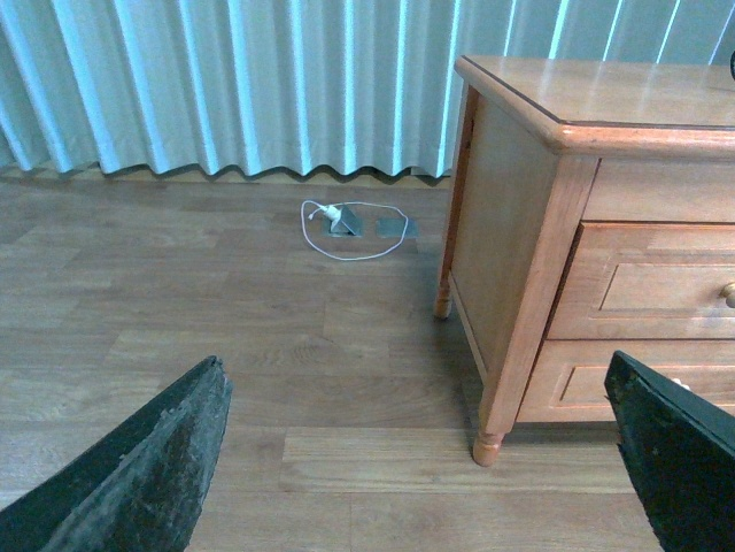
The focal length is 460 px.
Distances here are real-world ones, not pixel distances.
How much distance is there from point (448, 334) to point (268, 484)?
1.533 ft

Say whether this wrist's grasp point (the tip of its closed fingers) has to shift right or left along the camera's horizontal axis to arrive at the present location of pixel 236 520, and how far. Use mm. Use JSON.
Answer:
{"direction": "left", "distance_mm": 184}

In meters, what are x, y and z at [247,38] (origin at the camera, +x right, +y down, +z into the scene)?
(-0.350, -0.715, 1.334)

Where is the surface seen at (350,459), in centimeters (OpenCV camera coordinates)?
(-2.4, 26.8, 69.4)

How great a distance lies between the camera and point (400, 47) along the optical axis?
133.7 centimetres

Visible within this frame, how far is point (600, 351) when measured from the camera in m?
0.543

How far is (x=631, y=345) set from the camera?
1.767ft

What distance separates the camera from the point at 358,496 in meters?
0.644

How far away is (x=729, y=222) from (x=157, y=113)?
1.513 meters

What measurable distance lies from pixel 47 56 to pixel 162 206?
544 mm

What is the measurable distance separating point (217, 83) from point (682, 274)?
1.362 m

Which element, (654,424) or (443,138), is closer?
(654,424)

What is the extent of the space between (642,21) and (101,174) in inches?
69.15

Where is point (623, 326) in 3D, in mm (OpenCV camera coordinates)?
(293, 49, 521)

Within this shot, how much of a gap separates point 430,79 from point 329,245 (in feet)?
2.104

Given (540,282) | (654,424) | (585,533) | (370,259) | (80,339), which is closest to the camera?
(654,424)

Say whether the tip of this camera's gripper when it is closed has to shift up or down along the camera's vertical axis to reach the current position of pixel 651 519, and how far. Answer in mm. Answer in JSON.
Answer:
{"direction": "down", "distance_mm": 23}

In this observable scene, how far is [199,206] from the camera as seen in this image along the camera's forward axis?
55.11 inches

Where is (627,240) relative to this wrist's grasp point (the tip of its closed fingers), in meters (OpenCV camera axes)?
(0.253, -0.063, 0.356)

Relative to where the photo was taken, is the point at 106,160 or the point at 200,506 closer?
the point at 200,506

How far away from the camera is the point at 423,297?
3.468 feet

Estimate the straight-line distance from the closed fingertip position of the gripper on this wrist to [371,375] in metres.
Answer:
0.759

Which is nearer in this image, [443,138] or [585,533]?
[585,533]

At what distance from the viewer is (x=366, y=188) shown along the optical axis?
158.1cm

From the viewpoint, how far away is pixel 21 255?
3.703ft

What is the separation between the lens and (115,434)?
73 mm

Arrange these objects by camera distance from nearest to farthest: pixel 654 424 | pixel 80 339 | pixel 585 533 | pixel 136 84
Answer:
pixel 654 424, pixel 585 533, pixel 80 339, pixel 136 84
